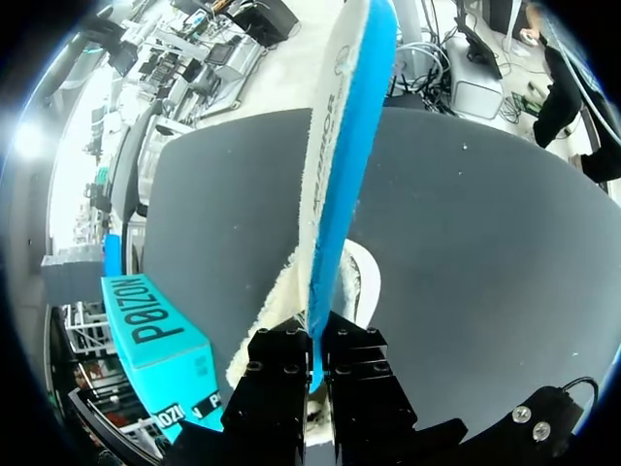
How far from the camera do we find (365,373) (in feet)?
0.211

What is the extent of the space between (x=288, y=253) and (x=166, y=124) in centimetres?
121.7

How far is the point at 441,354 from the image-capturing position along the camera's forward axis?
0.145 metres

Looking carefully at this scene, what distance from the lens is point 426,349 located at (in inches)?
5.99

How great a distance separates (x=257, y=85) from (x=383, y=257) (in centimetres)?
177.5

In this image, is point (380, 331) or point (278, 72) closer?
point (380, 331)

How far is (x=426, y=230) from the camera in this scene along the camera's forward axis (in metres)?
0.158

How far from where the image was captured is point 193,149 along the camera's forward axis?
32.6 centimetres

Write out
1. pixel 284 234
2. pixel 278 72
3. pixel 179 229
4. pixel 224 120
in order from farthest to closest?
1. pixel 224 120
2. pixel 278 72
3. pixel 179 229
4. pixel 284 234

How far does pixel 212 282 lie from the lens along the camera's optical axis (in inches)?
10.95

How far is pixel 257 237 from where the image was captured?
237 mm

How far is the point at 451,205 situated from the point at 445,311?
93mm

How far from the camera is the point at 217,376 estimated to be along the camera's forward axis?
28.7 centimetres

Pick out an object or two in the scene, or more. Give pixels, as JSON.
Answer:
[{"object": "insole", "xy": [335, 165]}, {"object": "sneaker", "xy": [365, 282]}]

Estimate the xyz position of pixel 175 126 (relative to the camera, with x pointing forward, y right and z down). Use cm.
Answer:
(85.3, -83.7, -66.3)

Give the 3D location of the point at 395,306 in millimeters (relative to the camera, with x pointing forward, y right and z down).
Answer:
(168, 70, 60)

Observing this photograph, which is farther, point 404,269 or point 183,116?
point 183,116

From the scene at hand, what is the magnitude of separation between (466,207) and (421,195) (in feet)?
0.141
